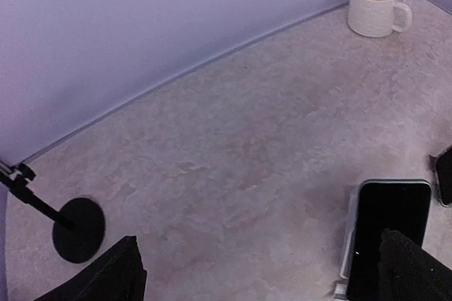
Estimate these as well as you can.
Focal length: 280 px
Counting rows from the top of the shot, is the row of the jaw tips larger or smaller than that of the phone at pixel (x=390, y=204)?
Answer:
larger
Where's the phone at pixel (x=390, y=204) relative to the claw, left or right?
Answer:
right
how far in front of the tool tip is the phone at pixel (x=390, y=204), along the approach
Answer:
around 4.2 in
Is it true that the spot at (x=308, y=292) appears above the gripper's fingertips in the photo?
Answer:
no
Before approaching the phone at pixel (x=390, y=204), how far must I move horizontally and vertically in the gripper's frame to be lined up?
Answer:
4.7 in right; 3.4 in down
